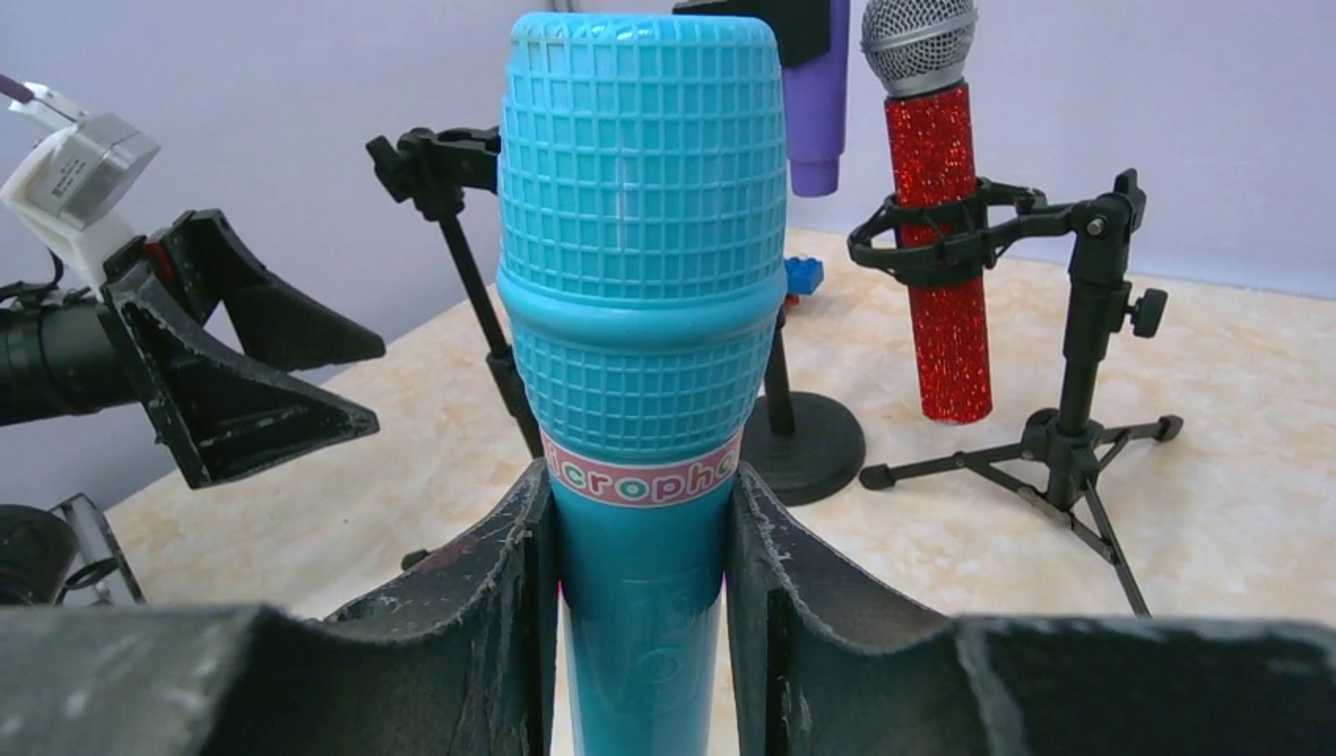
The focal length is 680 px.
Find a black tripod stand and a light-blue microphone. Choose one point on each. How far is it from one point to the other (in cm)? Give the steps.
Black tripod stand: pixel (1059, 440), depth ≈ 35.4 cm
Light-blue microphone: pixel (642, 177), depth ≈ 8.4 cm
Offset across the image ≈ 21.5 cm
Depth offset = 35.4 − 8.4 = 27.0 cm
Straight-line distance = √(offset across the image² + depth offset²) = √(21.5² + 27.0²) = 34.5 cm
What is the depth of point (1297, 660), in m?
0.033
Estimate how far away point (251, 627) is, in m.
0.034
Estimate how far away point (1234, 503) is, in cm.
38.1
